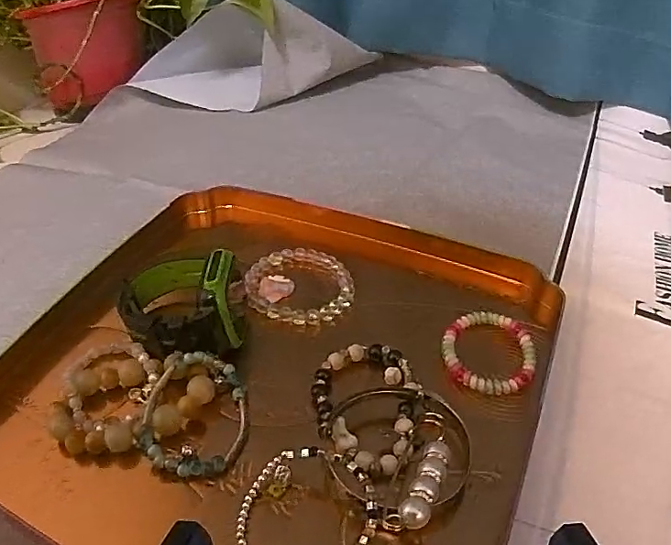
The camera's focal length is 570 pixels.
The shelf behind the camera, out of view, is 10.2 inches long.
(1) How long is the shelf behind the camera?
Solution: The shelf behind the camera is 10.2 inches long.
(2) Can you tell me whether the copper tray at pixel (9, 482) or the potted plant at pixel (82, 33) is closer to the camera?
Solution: copper tray
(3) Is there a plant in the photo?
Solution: Yes, there is.
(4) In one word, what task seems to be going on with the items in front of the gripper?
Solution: Sorting
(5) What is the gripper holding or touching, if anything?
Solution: The gripper doesn't appear to be holding or touching anything.
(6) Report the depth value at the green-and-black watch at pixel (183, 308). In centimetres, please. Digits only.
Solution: 28.1
